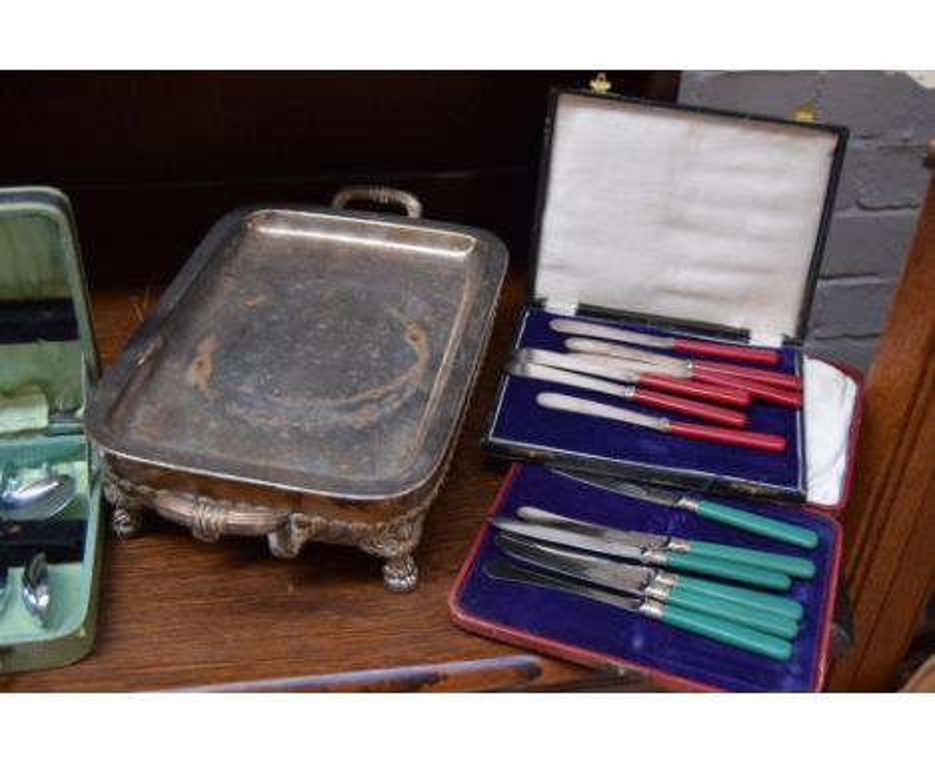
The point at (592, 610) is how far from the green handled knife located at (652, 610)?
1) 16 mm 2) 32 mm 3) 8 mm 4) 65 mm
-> 2
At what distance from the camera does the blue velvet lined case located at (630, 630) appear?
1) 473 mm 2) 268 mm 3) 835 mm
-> 3
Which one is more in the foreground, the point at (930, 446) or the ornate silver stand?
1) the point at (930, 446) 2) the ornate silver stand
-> 2
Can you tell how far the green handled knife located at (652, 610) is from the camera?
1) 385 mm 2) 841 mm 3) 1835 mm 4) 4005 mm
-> 2
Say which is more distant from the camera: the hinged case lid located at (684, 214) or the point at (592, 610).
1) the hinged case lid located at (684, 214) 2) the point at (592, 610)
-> 1
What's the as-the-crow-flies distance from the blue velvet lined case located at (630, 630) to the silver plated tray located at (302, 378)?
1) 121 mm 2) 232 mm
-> 2
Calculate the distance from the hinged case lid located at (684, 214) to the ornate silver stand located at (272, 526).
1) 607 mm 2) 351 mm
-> 2
